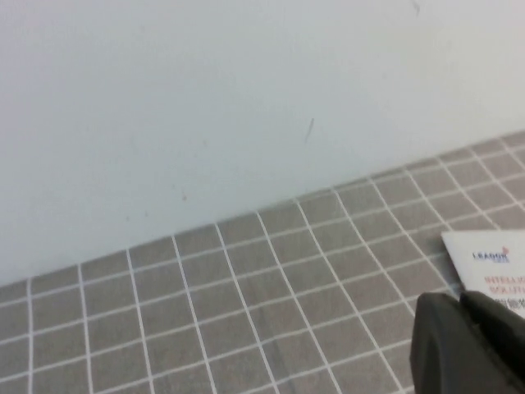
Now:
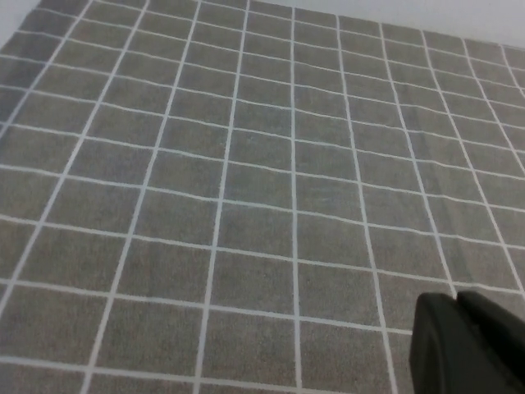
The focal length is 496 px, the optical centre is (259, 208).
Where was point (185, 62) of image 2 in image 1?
out of view
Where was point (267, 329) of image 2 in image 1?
out of view
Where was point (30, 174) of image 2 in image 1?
out of view
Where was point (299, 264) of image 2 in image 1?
out of view
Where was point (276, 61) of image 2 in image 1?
[113, 348]
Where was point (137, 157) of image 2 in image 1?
out of view
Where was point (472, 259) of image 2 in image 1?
out of view
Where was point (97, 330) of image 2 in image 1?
out of view
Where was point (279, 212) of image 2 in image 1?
out of view
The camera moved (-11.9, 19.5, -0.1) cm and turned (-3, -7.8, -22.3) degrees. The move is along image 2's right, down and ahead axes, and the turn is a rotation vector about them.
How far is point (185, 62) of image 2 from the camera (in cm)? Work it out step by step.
In image 1: out of view, so can't triangulate
Estimated depth ≈ 42.9 cm
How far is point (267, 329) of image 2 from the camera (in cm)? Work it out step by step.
In image 1: out of view, so can't triangulate
Estimated depth ≈ 26.2 cm
